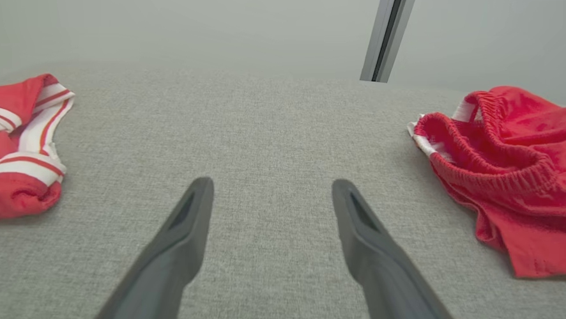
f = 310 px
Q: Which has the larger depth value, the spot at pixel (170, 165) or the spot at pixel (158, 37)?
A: The spot at pixel (158, 37).
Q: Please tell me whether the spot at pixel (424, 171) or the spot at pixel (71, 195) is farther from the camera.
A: The spot at pixel (424, 171).
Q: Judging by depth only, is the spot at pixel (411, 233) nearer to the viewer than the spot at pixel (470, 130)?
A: Yep.
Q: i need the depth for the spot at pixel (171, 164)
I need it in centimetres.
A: 24.0cm.
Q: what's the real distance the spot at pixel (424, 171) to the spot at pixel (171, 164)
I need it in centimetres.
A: 20.2cm.
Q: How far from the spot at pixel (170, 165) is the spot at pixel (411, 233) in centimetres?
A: 17.9cm.
